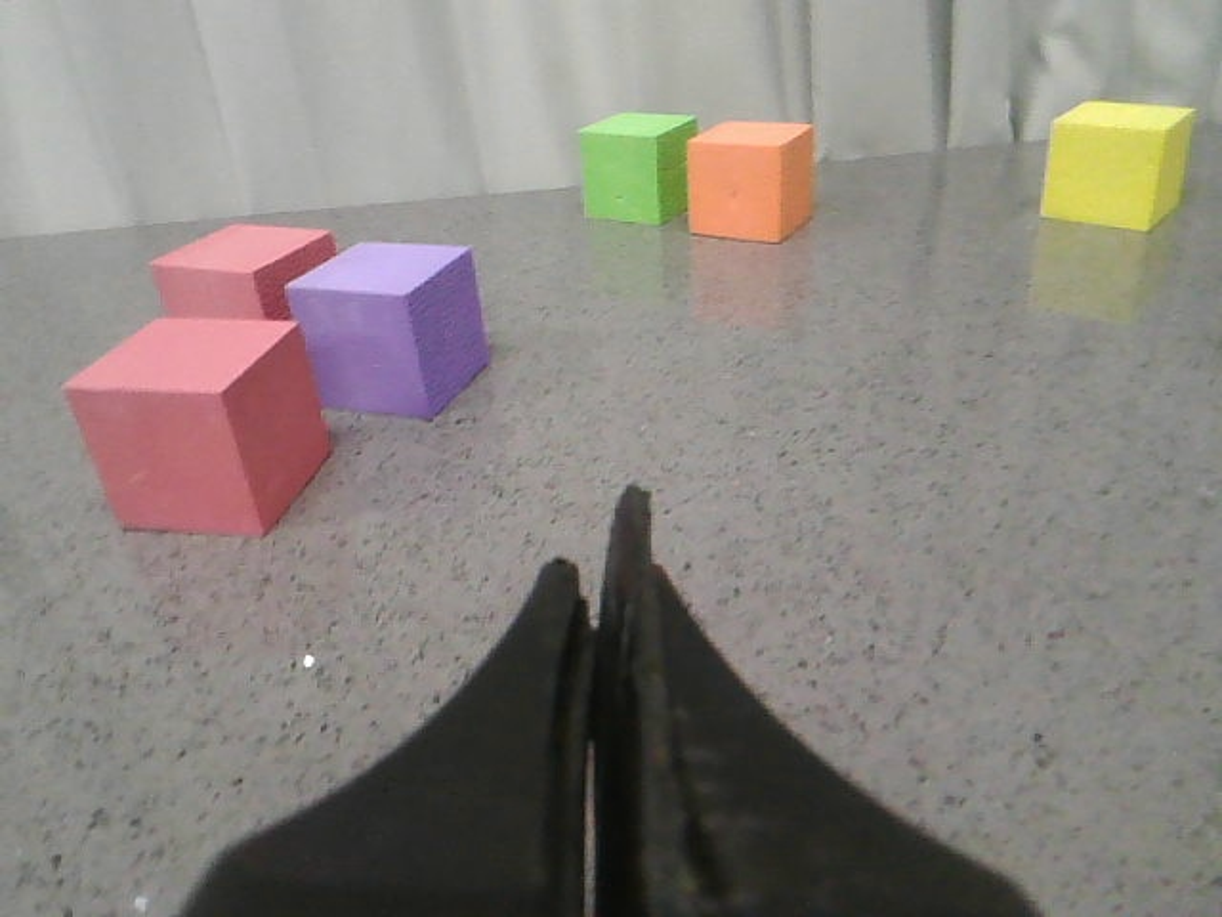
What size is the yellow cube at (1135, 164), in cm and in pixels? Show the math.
Actual span ≈ 8.1 cm
Endpoints: (1048, 152), (1184, 172)
Span in the image = √((1184 − 1048)² + (172 − 152)²) = 137 px
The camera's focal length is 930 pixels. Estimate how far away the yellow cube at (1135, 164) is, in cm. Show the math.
Distance from the camera = focal length × actual span / span in the image = 930 × 8.1 / 137 = 55.0 cm
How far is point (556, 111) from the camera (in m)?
0.714
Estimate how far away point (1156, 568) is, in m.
0.291
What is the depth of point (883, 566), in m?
0.300
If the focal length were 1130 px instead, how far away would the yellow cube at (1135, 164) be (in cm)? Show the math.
Distance from the camera = focal length × actual span / span in the image = 1130 × 8.1 / 137 = 66.8 cm
